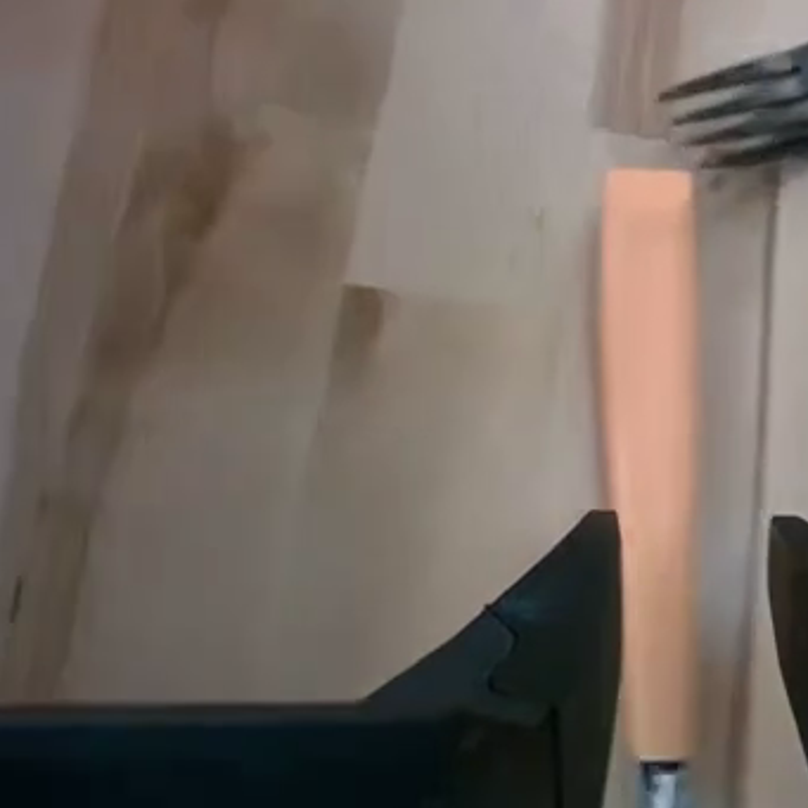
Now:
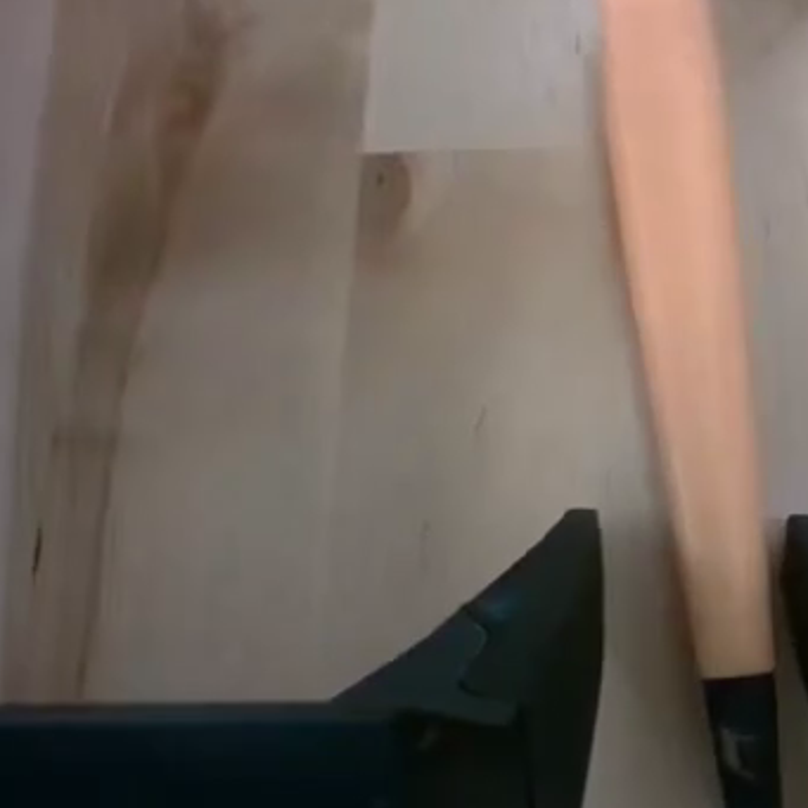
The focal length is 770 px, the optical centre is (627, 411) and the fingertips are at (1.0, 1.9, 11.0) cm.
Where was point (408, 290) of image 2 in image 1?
[375, 403]
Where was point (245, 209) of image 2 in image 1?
[238, 316]
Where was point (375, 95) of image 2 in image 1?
[362, 236]
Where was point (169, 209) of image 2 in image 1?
[170, 306]
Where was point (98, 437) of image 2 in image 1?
[81, 507]
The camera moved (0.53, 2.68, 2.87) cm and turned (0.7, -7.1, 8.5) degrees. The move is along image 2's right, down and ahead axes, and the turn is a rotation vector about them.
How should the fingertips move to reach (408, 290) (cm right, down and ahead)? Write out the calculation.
Match in image 1: (375, 403)
Lens distortion: small
Without the rotation = (375, 403) rotated by (-0.7, 7.1, -8.5) degrees = (479, 442)
Shift in y = 442 - 290 = 152 px
Pixels from centre = 442 - 411 = 31 px
Depth = (focal length * move down - pixels from centre * move ahead) / shift = (770 * 2.68 - 31 * 2.87) / 152 = (2063.6 - 88.97) / 152 = 1974.63 / 152 = 13.0 cm
Right of the camera = (x - centre x) * depth / focal length = (408 - 627) * 13.0 / 770 = -3.7 cm
Down from the camera = (y - centre y) * depth / focal length = (290 - 411) * 13.0 / 770 = -2.0 cm
From the fingertips = (right, down, depth) - fingertips = (-3.7, -2.0, 13.0) - (1.0, 1.9, 11.0) = (-4.7, -3.9, 2.0) cm
Would closing now pinch that exact spot? no
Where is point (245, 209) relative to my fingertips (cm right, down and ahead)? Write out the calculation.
Match in image 1: (238, 316)
Lens distortion: small
Without the rotation = (238, 316) rotated by (-0.7, 7.1, -8.5) degrees = (343, 379)
Shift in y = 379 - 209 = 170 px
Pixels from centre = 379 - 411 = -32 px
Depth = (focal length * move down - pixels from centre * move ahead) / shift = (770 * 2.68 - (-32) * 2.87) / 170 = (2063.6 - (-91.84)) / 170 = 2155.44 / 170 = 12.7 cm
Right of the camera = (x - centre x) * depth / focal length = (245 - 627) * 12.7 / 770 = -6.3 cm
Down from the camera = (y - centre y) * depth / focal length = (209 - 411) * 12.7 / 770 = -3.3 cm
From the fingertips = (right, down, depth) - fingertips = (-6.3, -3.3, 12.7) - (1.0, 1.9, 11.0) = (-7.3, -5.2, 1.7) cm
Would closing now pinch that exact spot? no
